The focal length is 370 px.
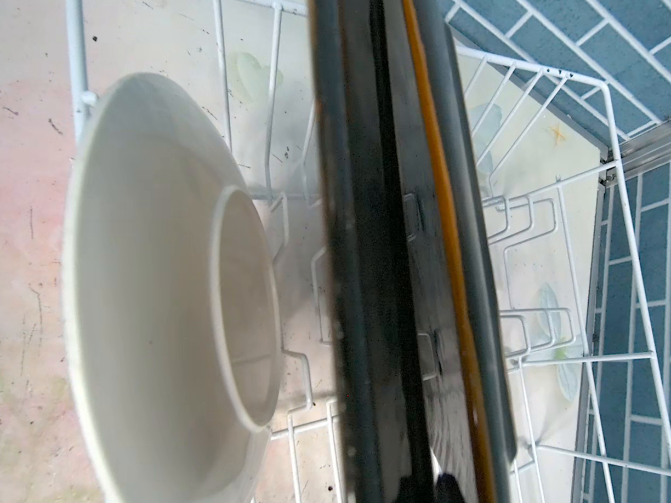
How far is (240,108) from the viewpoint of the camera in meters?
0.302

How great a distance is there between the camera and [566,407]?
340 millimetres

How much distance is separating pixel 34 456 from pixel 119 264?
7.37 inches

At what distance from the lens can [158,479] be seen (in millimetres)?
108

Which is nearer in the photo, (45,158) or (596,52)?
(45,158)

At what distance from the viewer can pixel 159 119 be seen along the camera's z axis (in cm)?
14.4

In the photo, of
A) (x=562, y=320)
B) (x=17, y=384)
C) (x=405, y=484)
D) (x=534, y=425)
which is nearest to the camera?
(x=405, y=484)

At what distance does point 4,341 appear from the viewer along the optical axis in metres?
0.235

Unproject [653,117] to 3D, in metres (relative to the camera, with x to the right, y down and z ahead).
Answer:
(0.396, -0.159, 0.410)

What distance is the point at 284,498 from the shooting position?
25.2 cm

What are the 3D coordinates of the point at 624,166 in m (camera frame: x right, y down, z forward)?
(0.400, -0.112, 0.458)

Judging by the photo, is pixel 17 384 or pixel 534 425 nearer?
pixel 17 384

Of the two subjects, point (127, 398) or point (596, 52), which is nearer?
point (127, 398)

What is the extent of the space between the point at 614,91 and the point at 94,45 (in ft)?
1.636

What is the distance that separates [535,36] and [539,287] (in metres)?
0.253

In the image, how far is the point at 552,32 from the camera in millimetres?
371

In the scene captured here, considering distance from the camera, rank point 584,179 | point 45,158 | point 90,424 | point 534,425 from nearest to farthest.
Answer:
point 90,424 < point 45,158 < point 534,425 < point 584,179

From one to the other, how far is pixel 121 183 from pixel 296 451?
208 millimetres

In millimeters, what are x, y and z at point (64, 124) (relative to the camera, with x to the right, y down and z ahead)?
(-158, -70, 267)

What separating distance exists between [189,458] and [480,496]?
9.3 cm

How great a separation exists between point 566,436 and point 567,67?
383 mm

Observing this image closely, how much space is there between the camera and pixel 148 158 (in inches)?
5.13

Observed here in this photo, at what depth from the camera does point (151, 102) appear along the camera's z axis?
14.3cm
